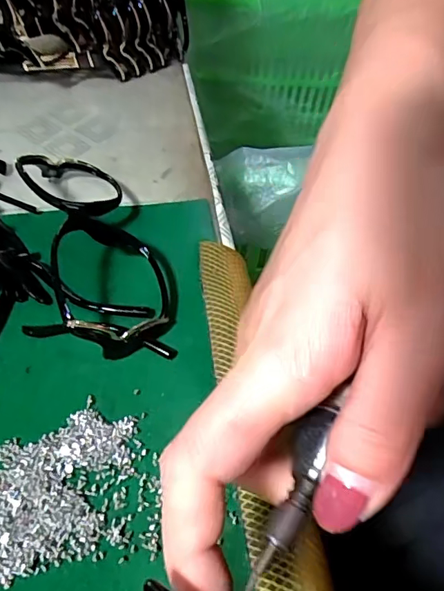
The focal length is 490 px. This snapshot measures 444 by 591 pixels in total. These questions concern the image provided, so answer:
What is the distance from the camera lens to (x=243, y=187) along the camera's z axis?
0.43 m

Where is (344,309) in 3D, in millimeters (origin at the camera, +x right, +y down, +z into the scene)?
(32, 4, 129)

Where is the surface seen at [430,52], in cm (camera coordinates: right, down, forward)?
(6.8, -7.9, 16.3)

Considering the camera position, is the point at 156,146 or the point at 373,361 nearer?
the point at 373,361

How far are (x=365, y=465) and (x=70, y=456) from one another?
4.84 inches

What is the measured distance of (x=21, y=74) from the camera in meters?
0.39

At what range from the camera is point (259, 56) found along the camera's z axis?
81.2 centimetres

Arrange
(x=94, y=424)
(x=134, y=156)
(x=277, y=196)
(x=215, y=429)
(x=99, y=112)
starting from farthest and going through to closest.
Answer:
(x=277, y=196)
(x=99, y=112)
(x=134, y=156)
(x=94, y=424)
(x=215, y=429)

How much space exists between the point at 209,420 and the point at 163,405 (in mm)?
95

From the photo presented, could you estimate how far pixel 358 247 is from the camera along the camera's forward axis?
0.13 meters

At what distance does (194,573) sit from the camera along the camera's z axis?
0.400 ft

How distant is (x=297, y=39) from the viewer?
0.78 m

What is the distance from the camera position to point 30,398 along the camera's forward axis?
0.712ft

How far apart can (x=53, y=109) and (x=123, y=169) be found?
92 millimetres

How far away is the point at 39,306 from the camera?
0.25 metres

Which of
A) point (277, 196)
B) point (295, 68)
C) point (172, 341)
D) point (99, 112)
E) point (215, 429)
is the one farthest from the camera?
point (295, 68)

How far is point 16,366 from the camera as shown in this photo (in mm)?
226

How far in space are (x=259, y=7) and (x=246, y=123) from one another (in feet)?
0.56

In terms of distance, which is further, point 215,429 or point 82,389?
point 82,389

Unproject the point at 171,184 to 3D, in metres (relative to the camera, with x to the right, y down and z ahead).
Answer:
(-0.033, -0.071, 0.319)

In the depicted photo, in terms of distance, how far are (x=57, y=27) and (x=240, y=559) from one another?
366 millimetres

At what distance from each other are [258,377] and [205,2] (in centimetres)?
77.0

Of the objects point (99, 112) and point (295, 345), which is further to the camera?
point (99, 112)
